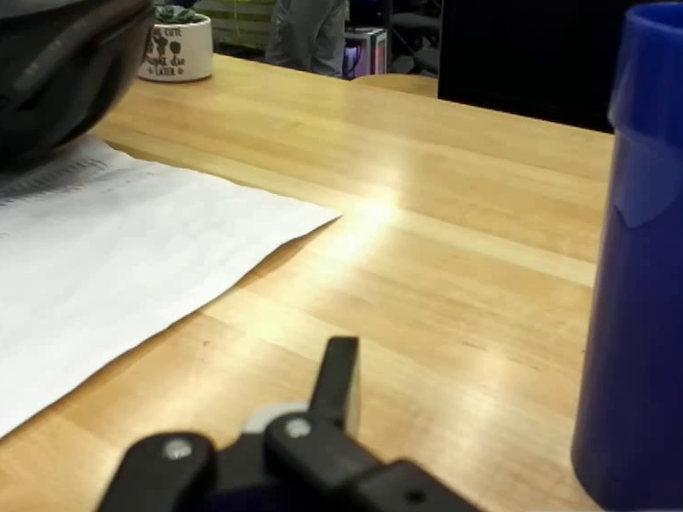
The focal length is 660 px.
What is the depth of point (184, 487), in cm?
9.6
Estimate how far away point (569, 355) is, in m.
0.297
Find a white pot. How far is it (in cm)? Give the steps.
Pixel: (178, 50)
Edge pixels: (176, 24), (176, 82)
Span in the image = 82 - 24 = 58 px
Physical span ~ 5.7 cm
Distance from the camera = focal length * physical span / span in the image = 660 * 5.7 / 58 = 64.9 cm
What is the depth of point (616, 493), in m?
0.211
